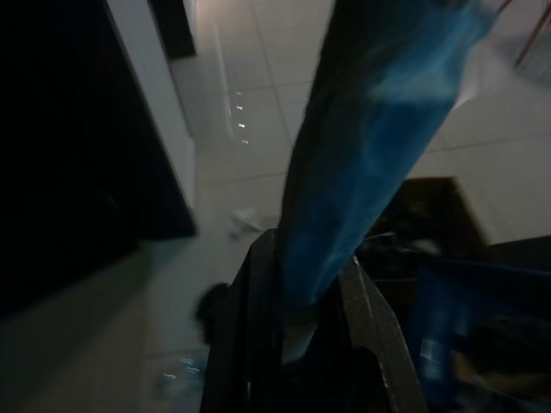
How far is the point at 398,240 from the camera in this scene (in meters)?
0.816

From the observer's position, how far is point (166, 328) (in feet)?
2.763

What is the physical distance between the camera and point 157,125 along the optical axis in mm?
750

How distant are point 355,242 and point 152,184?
0.800 metres

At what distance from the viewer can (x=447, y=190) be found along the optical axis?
87.0 cm

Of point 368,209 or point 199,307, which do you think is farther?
point 199,307

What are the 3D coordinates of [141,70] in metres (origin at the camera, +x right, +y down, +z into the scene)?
(-0.262, -0.269, 0.665)

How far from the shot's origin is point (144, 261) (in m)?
0.943

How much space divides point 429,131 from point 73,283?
40.85 inches

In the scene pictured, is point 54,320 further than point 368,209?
Yes

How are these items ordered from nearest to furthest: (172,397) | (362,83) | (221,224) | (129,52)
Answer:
(362,83) < (129,52) < (172,397) < (221,224)

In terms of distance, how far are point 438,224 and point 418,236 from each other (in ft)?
0.223

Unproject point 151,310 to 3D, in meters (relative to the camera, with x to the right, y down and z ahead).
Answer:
(-0.314, 0.256, 0.867)

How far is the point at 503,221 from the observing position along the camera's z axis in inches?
37.49

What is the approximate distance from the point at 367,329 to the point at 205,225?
3.157ft

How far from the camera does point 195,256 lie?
943 millimetres

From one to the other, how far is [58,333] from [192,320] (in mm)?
339

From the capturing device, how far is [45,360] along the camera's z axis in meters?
0.825

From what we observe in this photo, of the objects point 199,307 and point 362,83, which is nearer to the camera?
point 362,83

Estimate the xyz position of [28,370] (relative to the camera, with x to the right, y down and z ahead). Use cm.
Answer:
(-59.3, 38.7, 81.8)

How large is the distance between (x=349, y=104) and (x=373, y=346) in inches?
1.74

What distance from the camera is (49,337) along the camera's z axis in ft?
2.781

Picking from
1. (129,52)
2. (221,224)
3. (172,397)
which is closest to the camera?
(129,52)
